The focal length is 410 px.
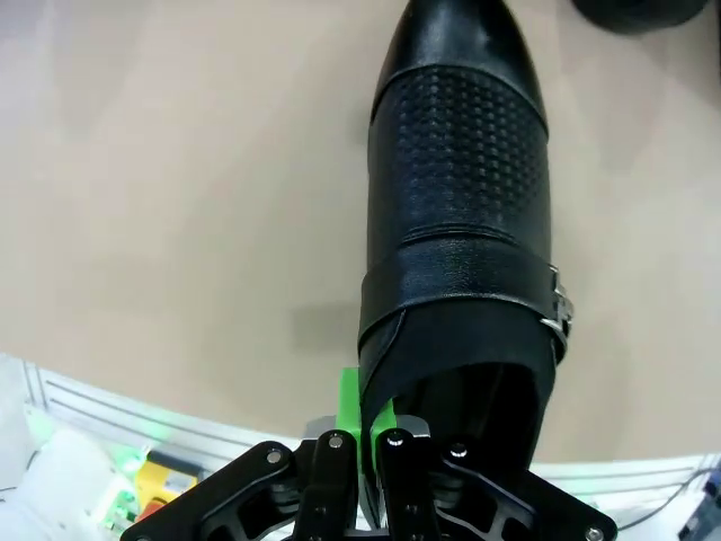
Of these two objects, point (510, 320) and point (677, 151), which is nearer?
point (510, 320)

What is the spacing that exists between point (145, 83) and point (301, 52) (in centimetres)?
9.3

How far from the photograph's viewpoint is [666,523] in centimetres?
38.8

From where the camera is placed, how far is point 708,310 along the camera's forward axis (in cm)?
20.9

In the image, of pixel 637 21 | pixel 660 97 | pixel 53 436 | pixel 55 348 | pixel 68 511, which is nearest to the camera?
pixel 637 21

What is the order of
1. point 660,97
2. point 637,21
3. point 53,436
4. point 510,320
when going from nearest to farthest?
point 510,320 < point 637,21 < point 660,97 < point 53,436

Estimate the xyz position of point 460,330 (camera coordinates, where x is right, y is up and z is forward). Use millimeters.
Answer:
(27, -14, 107)

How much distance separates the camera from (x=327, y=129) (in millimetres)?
198

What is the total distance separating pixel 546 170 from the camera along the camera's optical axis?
14.2 centimetres

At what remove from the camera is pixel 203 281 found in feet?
0.747

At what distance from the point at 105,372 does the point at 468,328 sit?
0.269 m

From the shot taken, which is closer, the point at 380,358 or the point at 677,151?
the point at 380,358

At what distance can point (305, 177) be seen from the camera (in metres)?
0.206

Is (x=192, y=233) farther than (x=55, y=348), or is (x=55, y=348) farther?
(x=55, y=348)

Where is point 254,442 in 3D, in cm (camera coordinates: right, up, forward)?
(-12.1, -18.7, 43.4)

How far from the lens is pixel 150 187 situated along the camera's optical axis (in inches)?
8.39

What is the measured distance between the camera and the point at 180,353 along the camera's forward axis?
0.801 feet

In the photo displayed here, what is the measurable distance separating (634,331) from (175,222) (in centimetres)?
28.8

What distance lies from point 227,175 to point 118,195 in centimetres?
7.5

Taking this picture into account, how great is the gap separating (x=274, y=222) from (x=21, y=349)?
264 millimetres

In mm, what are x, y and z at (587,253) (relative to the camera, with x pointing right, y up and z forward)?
(128, 15, 207)

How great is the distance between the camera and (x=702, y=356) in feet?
0.720
